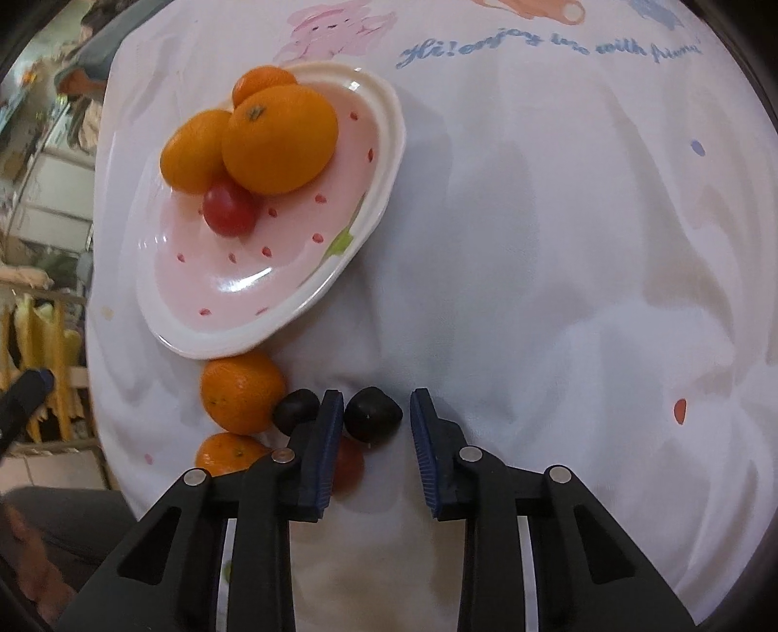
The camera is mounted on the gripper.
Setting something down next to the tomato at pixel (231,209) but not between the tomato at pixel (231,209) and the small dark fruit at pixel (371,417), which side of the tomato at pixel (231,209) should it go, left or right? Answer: left
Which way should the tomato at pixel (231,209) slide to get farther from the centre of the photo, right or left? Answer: left
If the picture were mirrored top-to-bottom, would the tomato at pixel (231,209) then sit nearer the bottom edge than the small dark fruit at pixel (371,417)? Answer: yes
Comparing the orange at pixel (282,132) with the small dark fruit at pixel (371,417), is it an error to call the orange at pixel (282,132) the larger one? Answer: no
